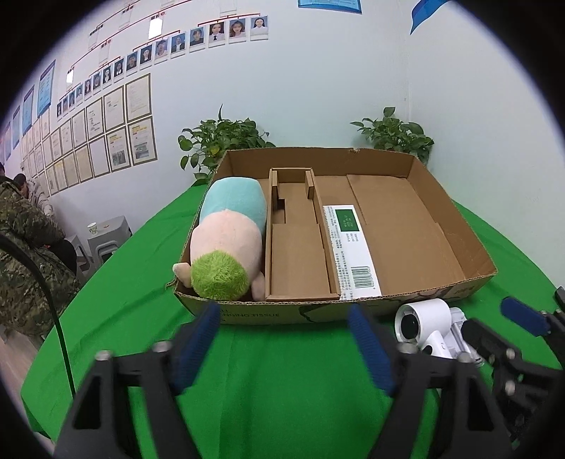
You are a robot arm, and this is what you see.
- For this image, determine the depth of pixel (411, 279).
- Around 305mm.
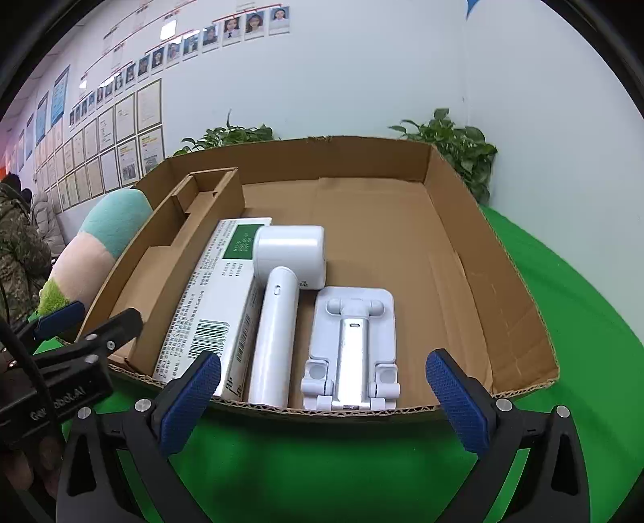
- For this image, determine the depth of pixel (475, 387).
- Around 72mm.
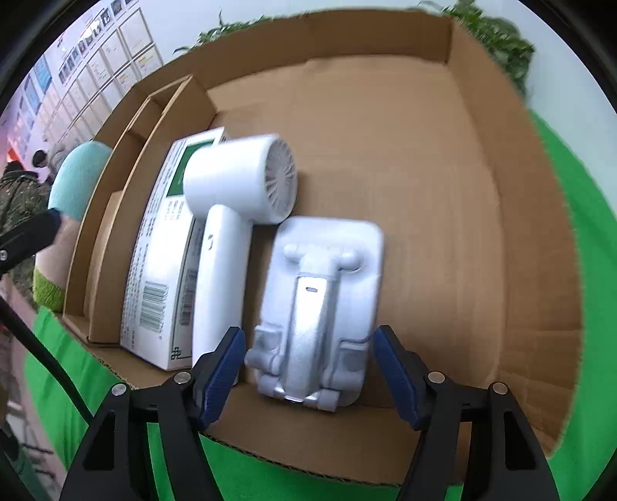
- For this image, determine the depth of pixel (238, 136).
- Around 221mm.
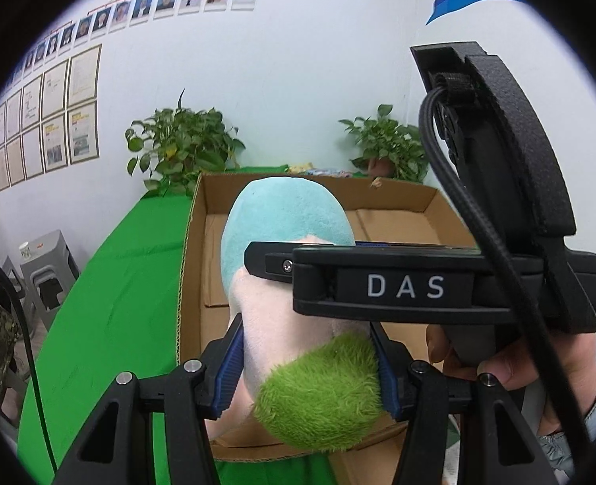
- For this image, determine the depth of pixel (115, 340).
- Around 259mm.
